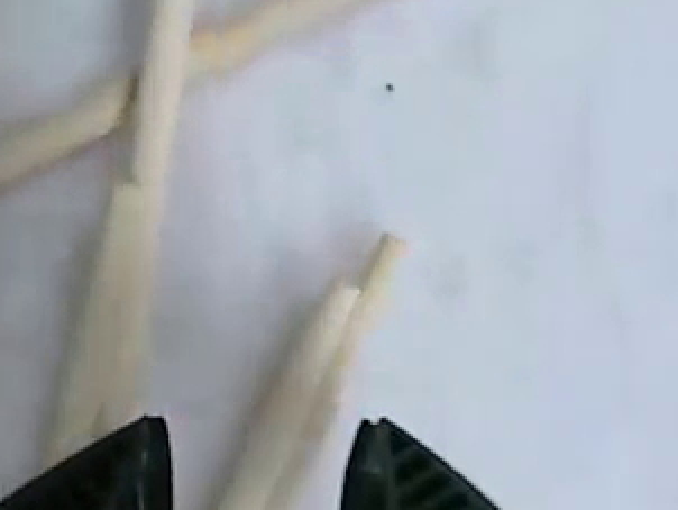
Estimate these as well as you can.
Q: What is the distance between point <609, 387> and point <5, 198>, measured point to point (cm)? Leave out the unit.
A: 8.9
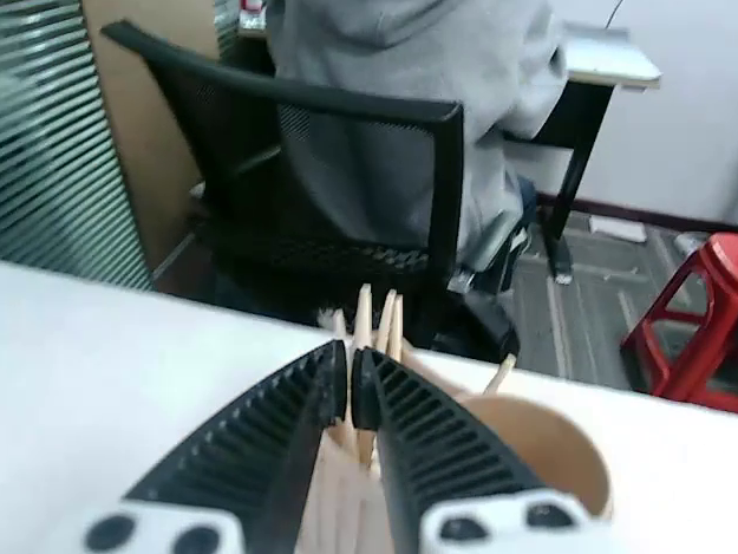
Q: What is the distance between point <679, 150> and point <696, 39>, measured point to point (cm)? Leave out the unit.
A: 40.4
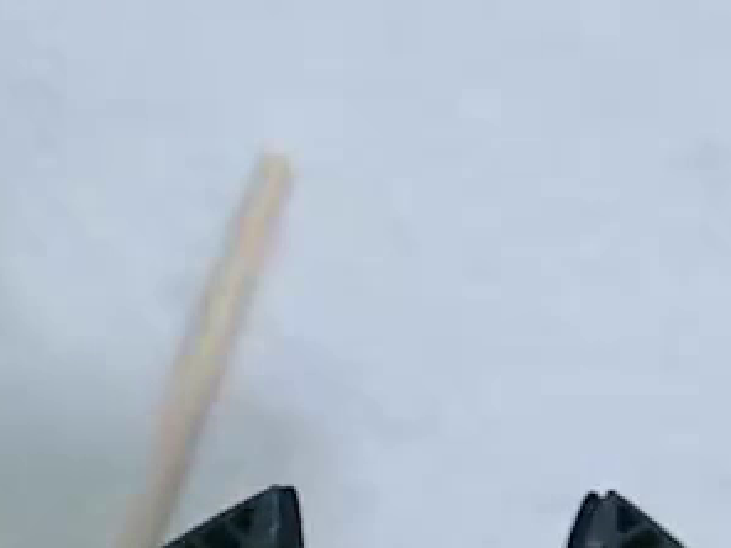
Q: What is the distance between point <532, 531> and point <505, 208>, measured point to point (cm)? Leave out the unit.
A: 5.9
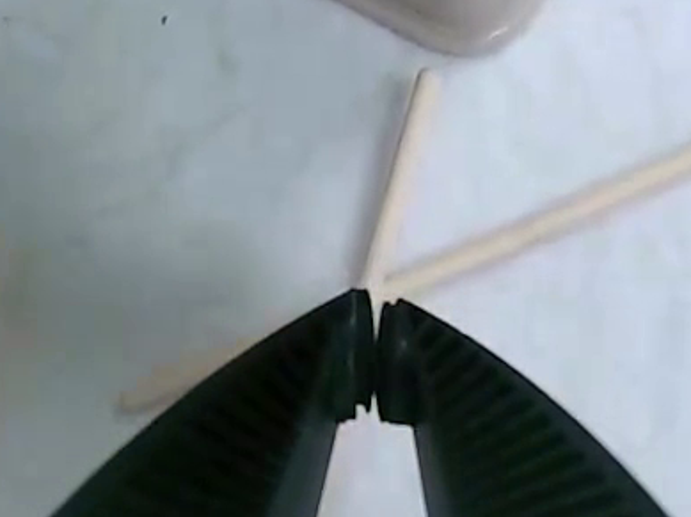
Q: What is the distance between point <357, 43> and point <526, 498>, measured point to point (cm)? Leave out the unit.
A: 13.7
